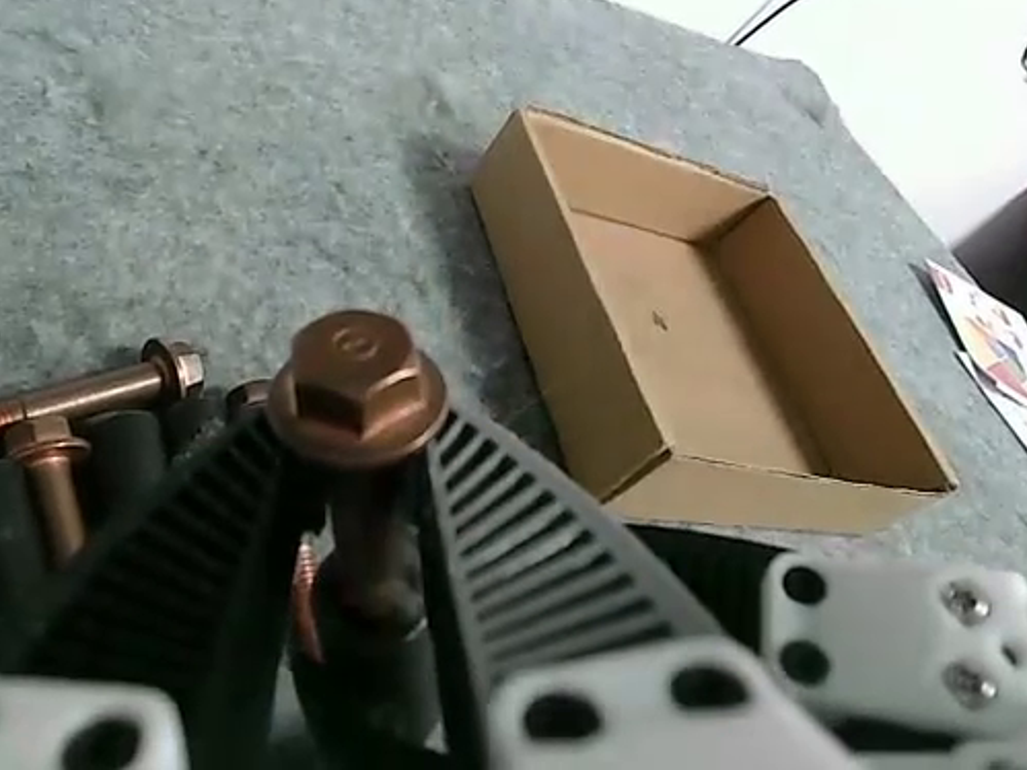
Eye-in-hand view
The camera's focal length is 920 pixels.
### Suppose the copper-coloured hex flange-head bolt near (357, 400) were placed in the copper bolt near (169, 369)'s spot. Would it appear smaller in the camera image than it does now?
Yes

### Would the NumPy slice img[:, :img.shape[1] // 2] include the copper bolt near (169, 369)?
Yes

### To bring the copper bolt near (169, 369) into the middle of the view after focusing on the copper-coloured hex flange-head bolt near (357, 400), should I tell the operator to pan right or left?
Left

